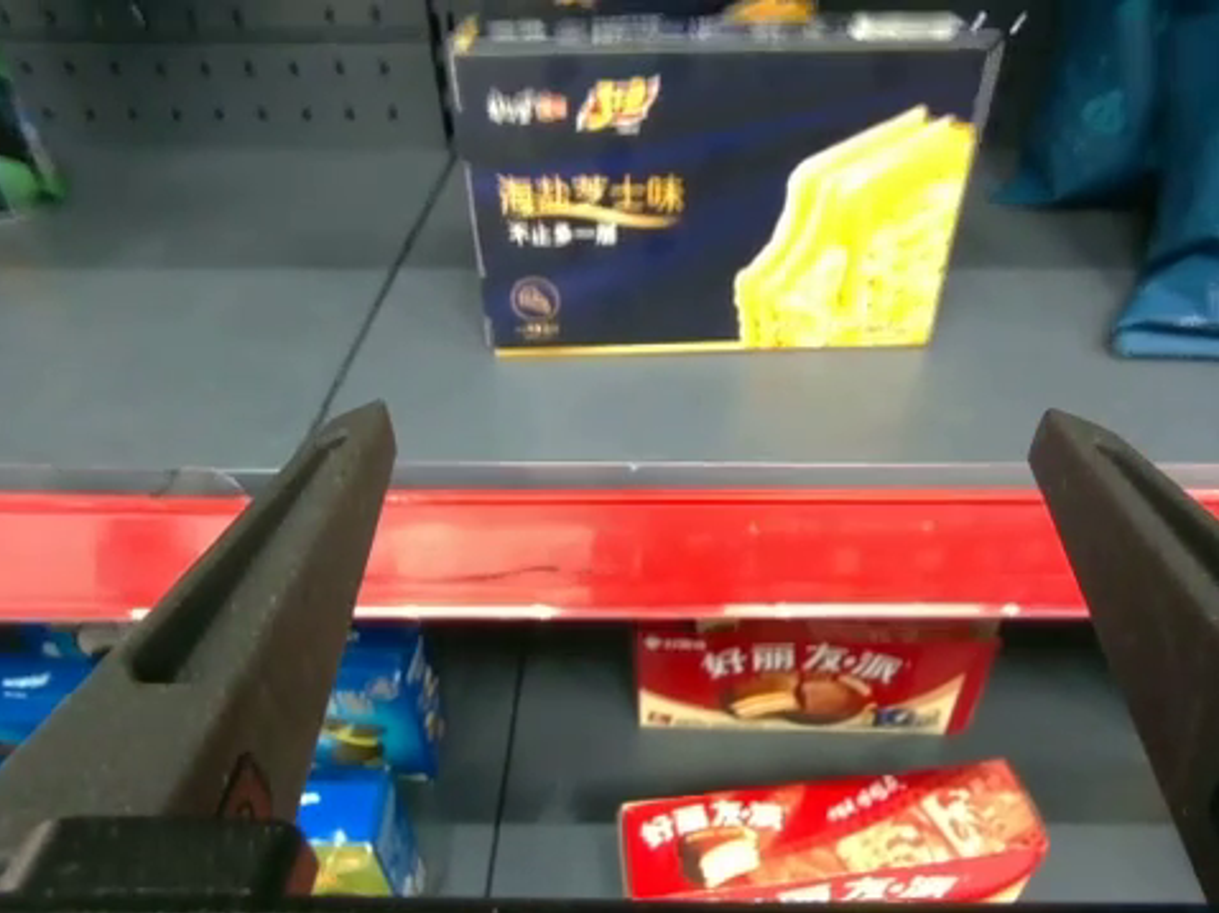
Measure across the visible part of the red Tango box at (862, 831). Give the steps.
Actual size ~ 25.5 cm
Edges: (620, 831), (1044, 831)
Apparent size = 1044 - 620 = 424 px
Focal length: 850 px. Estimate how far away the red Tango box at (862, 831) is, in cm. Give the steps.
Depth = focal length * actual size / apparent size = 850 * 25.5 / 424 = 51.1 cm
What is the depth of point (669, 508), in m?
0.26
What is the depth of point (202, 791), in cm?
6.9
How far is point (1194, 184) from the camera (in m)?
0.32
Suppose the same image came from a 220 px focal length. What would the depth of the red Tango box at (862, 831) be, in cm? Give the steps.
Depth = focal length * actual size / apparent size = 220 * 25.5 / 424 = 13.2 cm
